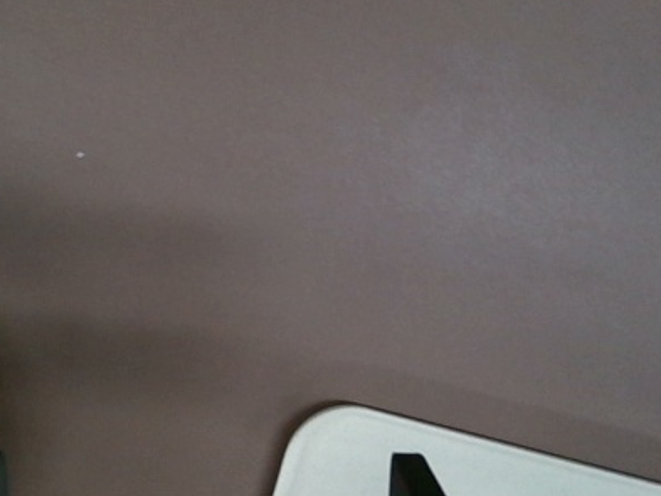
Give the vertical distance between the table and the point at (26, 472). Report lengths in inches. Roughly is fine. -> 0
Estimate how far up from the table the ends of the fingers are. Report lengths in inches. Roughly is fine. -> 7
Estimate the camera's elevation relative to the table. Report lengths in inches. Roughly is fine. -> 13
